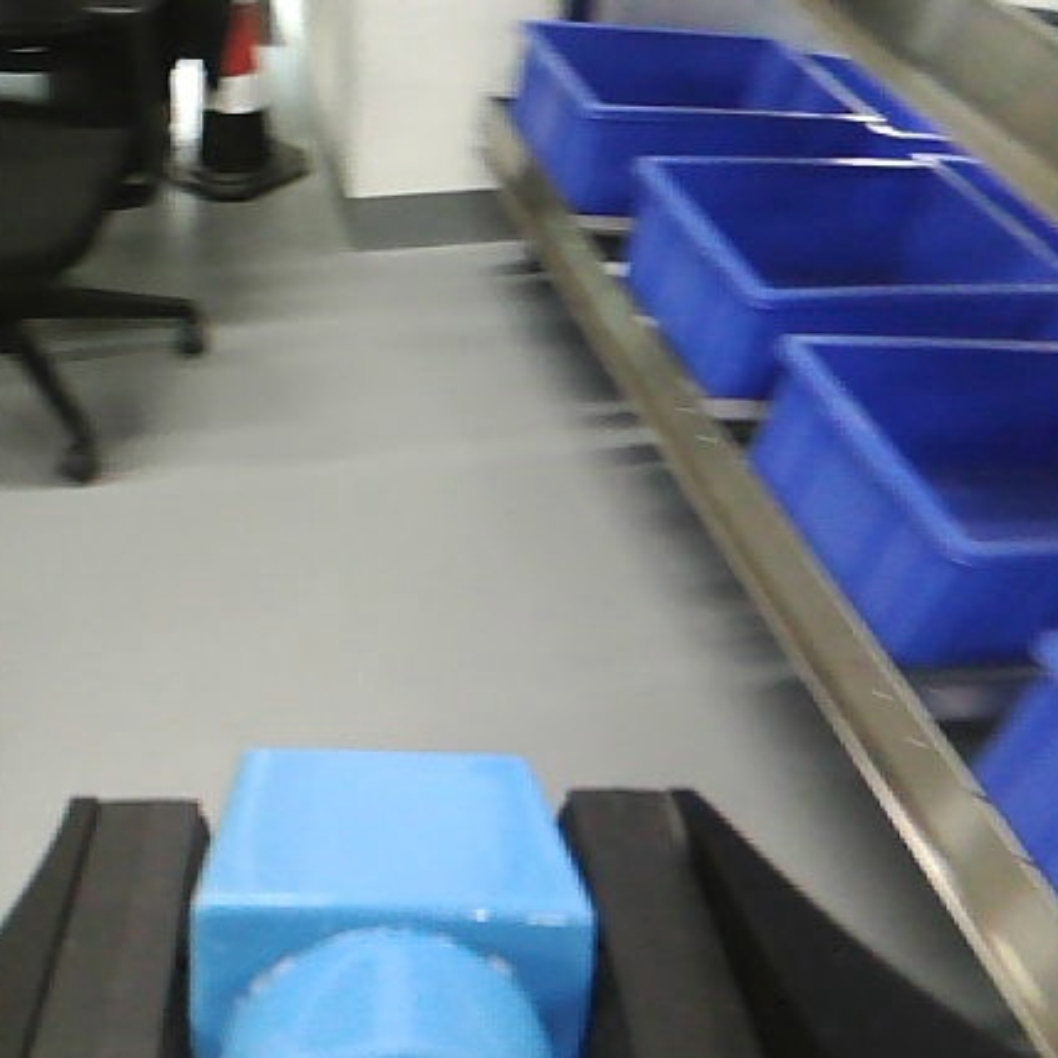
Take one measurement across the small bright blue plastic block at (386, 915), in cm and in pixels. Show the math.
Actual span ≈ 3.1 cm
Endpoints: (194, 915), (592, 915)
Apparent span = 592 - 194 = 398 px
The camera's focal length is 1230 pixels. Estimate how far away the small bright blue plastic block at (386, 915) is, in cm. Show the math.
Distance from the camera = focal length · actual span / apparent span = 1230 · 3.1 / 398 = 9.6 cm
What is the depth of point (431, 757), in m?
0.115
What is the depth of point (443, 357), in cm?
213.7
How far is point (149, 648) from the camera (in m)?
1.614
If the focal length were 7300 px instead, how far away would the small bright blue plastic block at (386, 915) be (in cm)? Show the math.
Distance from the camera = focal length · actual span / apparent span = 7300 · 3.1 / 398 = 56.9 cm
